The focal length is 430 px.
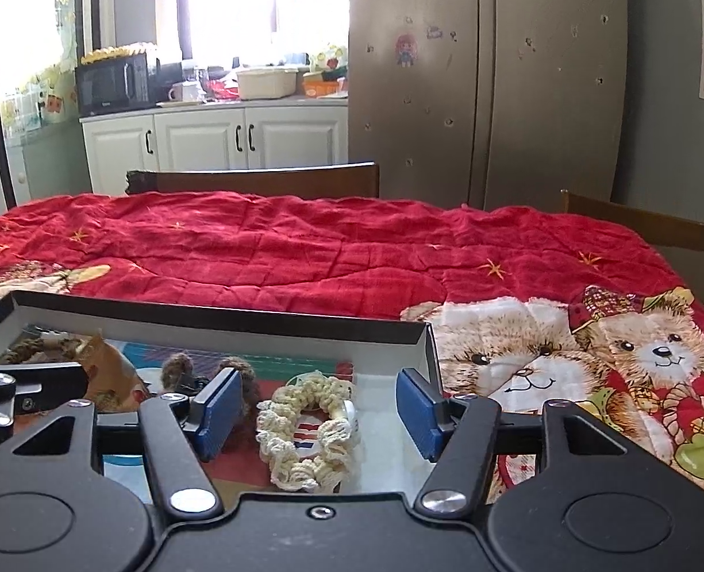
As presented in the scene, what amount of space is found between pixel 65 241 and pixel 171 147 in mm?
1499

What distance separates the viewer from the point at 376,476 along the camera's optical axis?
0.19 metres

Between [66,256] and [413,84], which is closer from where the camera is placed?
[66,256]

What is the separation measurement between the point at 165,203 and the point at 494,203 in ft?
3.55

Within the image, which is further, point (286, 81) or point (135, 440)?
point (286, 81)

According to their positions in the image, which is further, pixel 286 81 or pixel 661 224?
pixel 286 81

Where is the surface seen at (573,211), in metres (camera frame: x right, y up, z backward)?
(0.333, 0.109, -0.575)

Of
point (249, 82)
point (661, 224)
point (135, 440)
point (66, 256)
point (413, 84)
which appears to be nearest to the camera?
point (135, 440)

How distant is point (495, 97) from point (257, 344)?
1206 mm

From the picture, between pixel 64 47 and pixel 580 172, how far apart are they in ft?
8.02

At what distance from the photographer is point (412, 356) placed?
25.6cm

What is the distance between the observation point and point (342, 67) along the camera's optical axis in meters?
1.67

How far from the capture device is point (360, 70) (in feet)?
3.90

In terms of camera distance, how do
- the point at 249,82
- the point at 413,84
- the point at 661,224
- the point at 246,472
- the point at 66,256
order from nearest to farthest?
the point at 246,472, the point at 66,256, the point at 661,224, the point at 413,84, the point at 249,82

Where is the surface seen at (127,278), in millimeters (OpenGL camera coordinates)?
(-208, 6, -360)

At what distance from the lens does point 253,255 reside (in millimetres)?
410

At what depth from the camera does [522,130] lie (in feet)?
3.96

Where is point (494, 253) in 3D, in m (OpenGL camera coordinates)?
(0.144, 0.032, -0.416)

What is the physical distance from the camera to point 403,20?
43.17 inches

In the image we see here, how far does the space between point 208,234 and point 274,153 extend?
1375 mm

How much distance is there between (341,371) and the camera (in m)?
0.26

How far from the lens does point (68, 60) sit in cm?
165.3

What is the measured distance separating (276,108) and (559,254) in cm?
148.6
